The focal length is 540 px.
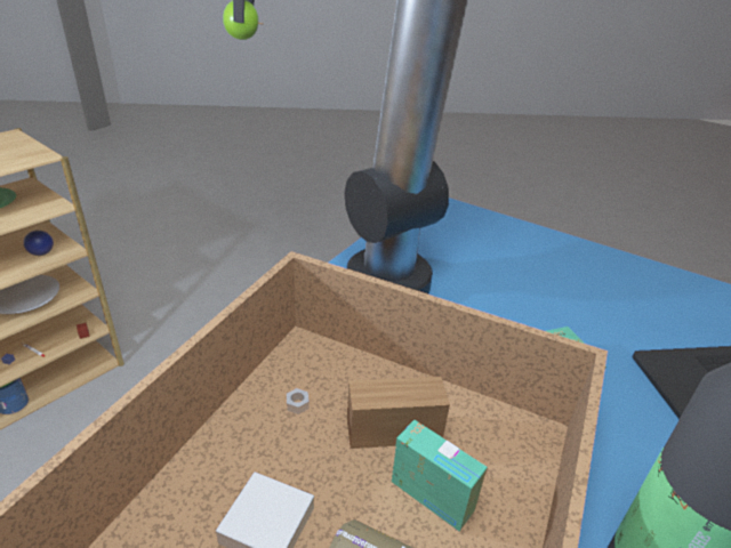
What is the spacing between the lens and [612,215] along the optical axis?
2659 mm

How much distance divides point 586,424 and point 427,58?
0.425 metres

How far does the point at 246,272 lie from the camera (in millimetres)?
2090

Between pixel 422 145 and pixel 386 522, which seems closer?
pixel 386 522

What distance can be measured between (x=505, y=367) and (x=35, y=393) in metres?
1.433

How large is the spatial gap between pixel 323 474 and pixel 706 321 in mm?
645

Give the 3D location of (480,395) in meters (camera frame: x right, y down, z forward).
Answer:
(0.144, 0.153, 0.680)

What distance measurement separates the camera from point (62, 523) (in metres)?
0.458

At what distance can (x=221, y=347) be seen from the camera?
23.92 inches

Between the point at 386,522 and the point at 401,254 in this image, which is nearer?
the point at 386,522

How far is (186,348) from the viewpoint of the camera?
0.554m

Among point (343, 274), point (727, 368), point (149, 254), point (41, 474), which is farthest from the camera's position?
point (149, 254)

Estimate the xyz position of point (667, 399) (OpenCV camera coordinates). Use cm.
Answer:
(38.2, 15.8, 68.5)

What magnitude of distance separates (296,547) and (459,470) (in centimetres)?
17.0

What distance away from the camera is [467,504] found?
50.4 cm

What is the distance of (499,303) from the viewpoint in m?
0.848

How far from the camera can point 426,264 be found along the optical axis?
34.05 inches
